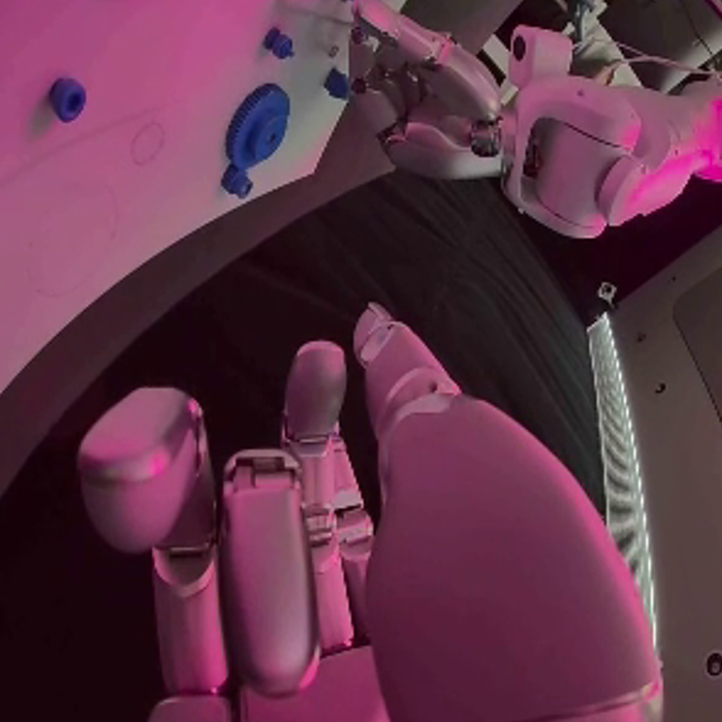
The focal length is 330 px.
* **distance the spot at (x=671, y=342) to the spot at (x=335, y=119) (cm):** 238.7
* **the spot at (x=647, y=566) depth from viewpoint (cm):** 96.9
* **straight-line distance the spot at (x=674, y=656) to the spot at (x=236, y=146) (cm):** 166.5
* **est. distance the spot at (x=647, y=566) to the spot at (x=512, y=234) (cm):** 185.6
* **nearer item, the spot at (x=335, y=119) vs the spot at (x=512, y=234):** spot at (x=335, y=119)
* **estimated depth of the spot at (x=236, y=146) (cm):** 23.7
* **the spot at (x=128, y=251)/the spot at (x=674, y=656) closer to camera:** spot at (x=128, y=251)
